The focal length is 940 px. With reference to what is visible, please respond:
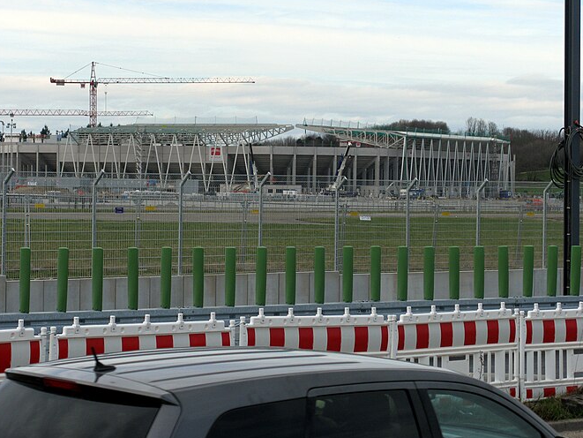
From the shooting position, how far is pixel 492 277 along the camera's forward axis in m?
22.0

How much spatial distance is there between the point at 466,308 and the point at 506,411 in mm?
11972

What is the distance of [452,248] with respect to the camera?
1791 centimetres

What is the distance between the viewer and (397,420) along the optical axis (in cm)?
395

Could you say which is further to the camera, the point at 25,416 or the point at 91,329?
the point at 91,329

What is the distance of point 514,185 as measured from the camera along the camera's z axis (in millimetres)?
22392

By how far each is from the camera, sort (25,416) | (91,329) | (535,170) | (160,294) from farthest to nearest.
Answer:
(535,170) > (160,294) > (91,329) > (25,416)

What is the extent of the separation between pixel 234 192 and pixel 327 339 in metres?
11.8

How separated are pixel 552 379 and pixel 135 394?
7.96m

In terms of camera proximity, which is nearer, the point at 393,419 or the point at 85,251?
the point at 393,419

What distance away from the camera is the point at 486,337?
1020cm

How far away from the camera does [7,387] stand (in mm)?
3842

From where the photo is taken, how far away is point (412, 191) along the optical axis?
21450 millimetres

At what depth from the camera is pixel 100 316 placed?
37.7 ft

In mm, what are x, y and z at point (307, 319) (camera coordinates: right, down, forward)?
(159, 1006, 9429)

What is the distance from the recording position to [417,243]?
26218 mm

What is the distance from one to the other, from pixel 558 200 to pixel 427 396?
66.0ft

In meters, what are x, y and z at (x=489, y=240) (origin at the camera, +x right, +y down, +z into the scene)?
(5.53, 0.60, 26.24)

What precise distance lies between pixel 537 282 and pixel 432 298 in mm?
4958

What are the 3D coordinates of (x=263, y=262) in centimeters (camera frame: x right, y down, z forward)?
(-51, 79, 1704)

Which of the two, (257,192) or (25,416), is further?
(257,192)

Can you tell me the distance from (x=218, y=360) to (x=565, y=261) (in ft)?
44.6

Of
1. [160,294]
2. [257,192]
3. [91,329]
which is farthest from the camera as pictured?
[257,192]
